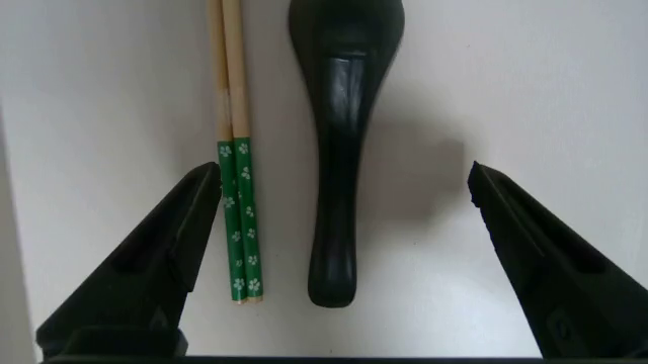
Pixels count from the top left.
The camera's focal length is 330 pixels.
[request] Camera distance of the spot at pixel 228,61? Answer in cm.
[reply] 15.2
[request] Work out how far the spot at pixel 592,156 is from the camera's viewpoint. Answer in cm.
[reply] 16.0
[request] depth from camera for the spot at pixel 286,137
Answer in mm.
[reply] 163
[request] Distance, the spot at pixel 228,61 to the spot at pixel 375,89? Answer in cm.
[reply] 6.8
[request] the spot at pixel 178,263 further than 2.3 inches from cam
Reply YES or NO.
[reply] YES.
